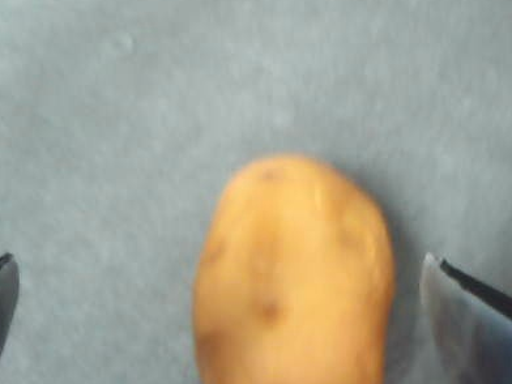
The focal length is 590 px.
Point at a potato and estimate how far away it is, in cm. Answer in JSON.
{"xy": [294, 282], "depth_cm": 16.2}
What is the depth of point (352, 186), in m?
0.190
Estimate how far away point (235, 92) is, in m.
0.271
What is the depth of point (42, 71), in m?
0.294
